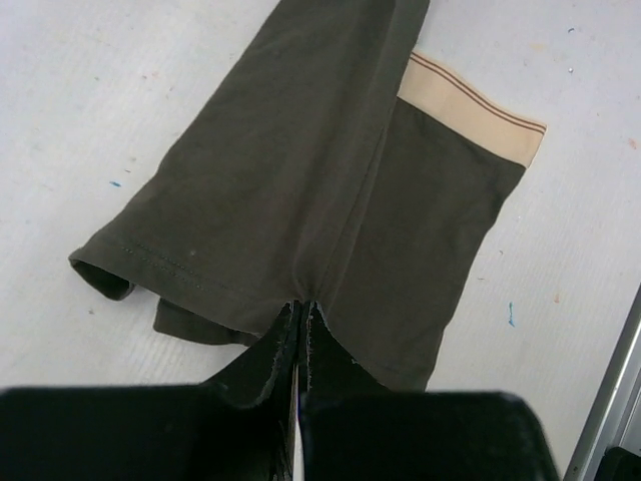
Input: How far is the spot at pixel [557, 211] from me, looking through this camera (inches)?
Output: About 10.8 inches.
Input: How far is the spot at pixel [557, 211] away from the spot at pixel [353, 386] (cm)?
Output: About 26.0 centimetres.
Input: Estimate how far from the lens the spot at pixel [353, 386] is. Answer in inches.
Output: About 3.0 inches.
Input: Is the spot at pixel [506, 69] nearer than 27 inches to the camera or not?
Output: Yes.
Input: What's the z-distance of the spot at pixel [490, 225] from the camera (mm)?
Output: About 265 millimetres.
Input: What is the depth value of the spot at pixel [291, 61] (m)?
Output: About 0.241 metres.
